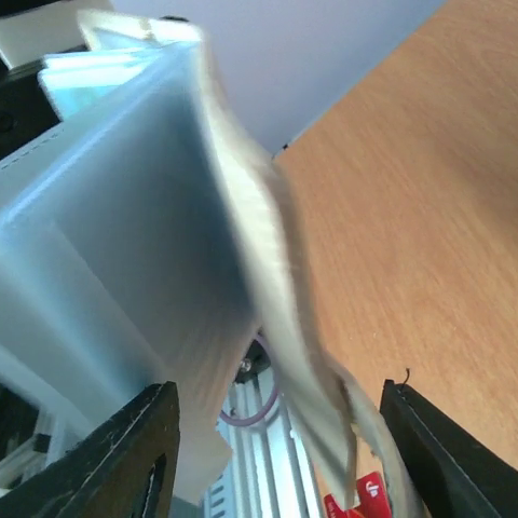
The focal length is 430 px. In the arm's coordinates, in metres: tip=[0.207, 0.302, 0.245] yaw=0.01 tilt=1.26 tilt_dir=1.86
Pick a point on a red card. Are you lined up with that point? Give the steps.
Red card: at (373, 499)
Going straight down, the gripper lands at: (313, 421)
Error right in the picture ≈ -0.112 m (as if seen from straight overhead; perspective puts the point's pixel right of the landing spot)
Error up in the picture ≈ 0.028 m (as if seen from straight overhead; perspective puts the point's pixel below the landing spot)
Picture right, in the arm's axes = (cos(yaw), sin(yaw)) = (cos(0.01), sin(0.01)) = (1.000, 0.010)
Picture up, in the arm's axes = (-sin(yaw), cos(yaw)) = (-0.010, 1.000)
Move = error right * picture right + error up * picture up = -0.112 * (1.000, 0.010) + 0.028 * (-0.010, 1.000) = (-0.112, 0.027) m
Target = tip + move = (0.207, 0.302) + (-0.112, 0.027) = (0.095, 0.329) m
Length of the move = sqrt((-0.112)^2 + 0.027^2) = 0.115 m
Lined up (within 0.02 m)? 0.115 >= 0.02, so no
